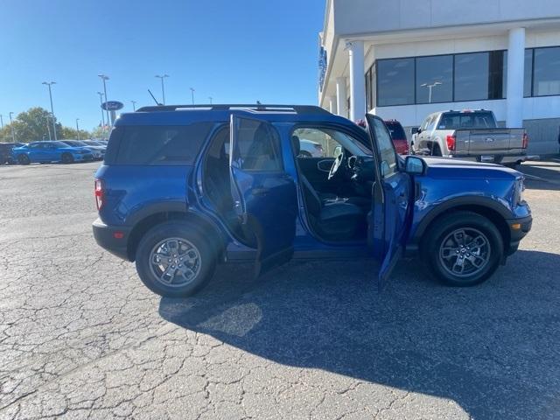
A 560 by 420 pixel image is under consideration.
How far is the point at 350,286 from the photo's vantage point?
14.4 ft

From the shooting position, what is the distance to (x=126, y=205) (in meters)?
4.05

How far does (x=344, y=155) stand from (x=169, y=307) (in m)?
2.91

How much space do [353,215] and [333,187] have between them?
44.5 inches

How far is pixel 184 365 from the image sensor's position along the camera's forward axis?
9.96 ft

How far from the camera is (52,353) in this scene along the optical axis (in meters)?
3.26

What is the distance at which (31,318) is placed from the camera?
3.89m

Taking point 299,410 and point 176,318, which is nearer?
point 299,410

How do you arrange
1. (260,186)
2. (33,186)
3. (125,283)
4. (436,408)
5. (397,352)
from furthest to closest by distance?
(33,186) > (125,283) > (260,186) > (397,352) > (436,408)

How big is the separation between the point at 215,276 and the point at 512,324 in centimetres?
310

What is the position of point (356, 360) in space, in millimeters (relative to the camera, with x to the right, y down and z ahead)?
(575, 1133, 3027)

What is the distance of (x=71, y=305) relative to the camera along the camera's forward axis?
4164 millimetres

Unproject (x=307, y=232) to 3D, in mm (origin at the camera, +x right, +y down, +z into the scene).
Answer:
(283, 229, 4133)

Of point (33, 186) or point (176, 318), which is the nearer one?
point (176, 318)

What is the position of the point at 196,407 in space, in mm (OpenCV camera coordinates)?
(-532, 1256, 2566)

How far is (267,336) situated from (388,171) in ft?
6.29

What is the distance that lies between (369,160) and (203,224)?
7.04 ft

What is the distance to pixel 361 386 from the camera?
8.97ft

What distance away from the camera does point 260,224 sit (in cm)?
369

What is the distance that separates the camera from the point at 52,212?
30.9 feet

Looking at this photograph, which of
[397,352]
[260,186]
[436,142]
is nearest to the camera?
[397,352]

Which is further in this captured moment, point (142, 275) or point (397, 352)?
point (142, 275)

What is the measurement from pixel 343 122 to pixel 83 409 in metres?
3.36
